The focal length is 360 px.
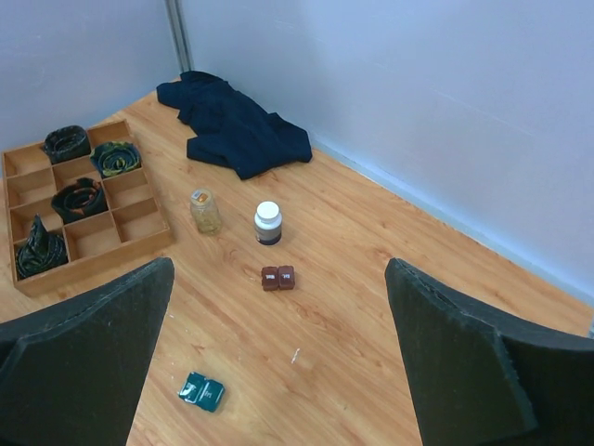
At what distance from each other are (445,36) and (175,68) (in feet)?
2.452

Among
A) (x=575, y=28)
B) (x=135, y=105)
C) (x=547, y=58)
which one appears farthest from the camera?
(x=135, y=105)

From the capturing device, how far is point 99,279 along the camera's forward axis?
65.0 centimetres

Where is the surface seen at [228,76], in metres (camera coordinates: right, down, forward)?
(-0.174, -0.382, 0.955)

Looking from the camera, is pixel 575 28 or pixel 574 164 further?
pixel 574 164

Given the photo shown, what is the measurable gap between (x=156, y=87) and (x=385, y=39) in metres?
0.661

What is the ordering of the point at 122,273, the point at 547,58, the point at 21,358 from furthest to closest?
1. the point at 122,273
2. the point at 547,58
3. the point at 21,358

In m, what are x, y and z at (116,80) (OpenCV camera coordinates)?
(-0.445, -0.350, 0.895)

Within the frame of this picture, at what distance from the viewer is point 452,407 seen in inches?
3.56

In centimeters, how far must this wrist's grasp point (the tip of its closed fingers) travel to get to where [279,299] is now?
50.7

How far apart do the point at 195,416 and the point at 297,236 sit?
355mm

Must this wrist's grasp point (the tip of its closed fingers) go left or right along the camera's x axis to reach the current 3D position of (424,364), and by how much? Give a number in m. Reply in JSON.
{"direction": "right", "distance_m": 0.046}

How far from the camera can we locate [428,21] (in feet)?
1.846

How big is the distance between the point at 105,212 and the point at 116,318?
64.7cm

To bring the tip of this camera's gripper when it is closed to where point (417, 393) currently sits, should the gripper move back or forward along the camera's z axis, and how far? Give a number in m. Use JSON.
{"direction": "back", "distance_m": 0.034}

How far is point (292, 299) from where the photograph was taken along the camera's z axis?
0.642 metres

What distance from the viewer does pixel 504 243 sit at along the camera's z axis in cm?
73.0

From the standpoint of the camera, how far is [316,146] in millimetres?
879

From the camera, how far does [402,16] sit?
58.3 cm

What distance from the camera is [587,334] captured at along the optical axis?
628 millimetres

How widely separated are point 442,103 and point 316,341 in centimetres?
46.6

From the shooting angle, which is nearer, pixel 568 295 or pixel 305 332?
pixel 305 332

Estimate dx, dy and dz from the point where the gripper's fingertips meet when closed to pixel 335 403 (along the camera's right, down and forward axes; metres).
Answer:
(0.069, 0.259, 0.397)

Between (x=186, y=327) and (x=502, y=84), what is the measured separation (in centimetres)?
63.9

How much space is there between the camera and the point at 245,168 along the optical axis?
2.579 ft

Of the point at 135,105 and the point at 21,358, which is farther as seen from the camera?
the point at 135,105

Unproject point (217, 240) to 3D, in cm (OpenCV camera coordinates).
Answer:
(-15.0, 3.8, 70.6)
